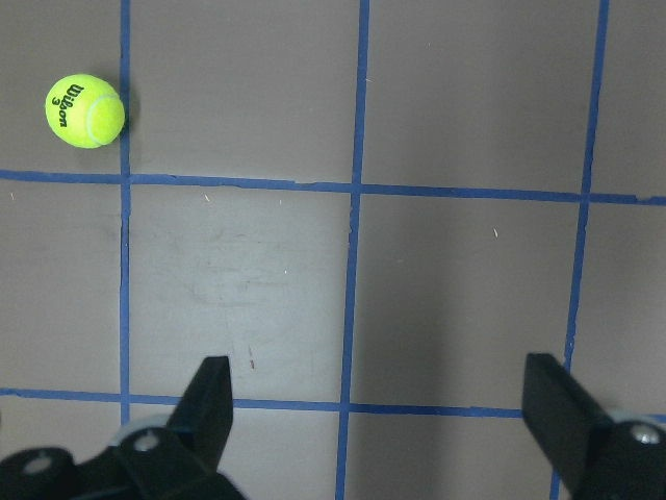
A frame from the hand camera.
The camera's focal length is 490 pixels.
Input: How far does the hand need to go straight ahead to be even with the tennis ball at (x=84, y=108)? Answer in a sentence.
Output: The approach-axis offset between the TCP and the tennis ball at (x=84, y=108) is 0.302 meters.
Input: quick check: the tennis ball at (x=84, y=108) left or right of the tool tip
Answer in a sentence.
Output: With respect to the fingers, the tennis ball at (x=84, y=108) is located on the left.
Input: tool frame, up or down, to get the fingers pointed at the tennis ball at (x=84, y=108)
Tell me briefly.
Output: You'd move up.
